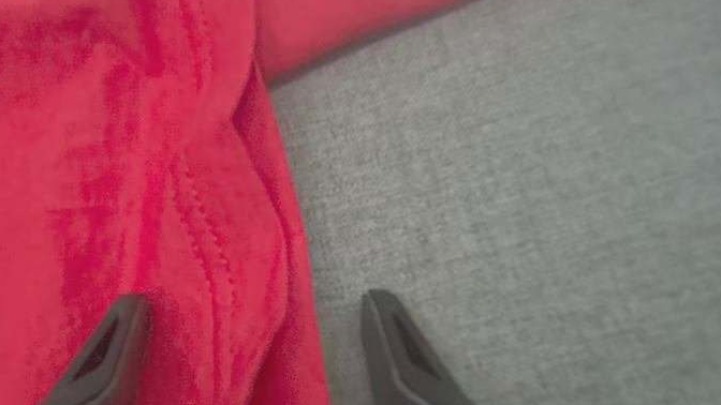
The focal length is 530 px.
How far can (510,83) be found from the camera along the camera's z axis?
0.111 m

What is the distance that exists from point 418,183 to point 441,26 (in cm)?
3.6

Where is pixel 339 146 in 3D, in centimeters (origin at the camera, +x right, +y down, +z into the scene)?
(-0.4, -1.1, 11.2)

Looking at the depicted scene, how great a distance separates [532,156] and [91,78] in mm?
92

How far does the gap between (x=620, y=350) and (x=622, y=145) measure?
0.036m

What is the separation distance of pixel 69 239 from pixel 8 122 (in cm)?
3.4

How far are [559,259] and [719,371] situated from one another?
0.087 feet

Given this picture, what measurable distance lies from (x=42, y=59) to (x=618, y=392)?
5.03 inches

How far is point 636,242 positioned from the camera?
0.322ft

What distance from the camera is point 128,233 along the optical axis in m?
0.102

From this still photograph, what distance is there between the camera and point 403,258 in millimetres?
102

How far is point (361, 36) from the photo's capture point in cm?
11.7

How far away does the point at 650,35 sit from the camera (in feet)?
0.364

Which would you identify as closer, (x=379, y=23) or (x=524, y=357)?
(x=524, y=357)

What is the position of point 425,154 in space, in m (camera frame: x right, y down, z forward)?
(0.012, -0.009, 0.109)

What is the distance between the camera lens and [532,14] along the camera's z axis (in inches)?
4.56

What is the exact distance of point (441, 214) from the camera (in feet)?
0.341

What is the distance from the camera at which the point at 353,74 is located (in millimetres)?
117

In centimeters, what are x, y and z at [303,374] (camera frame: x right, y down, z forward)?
(-1.0, 3.0, 9.2)
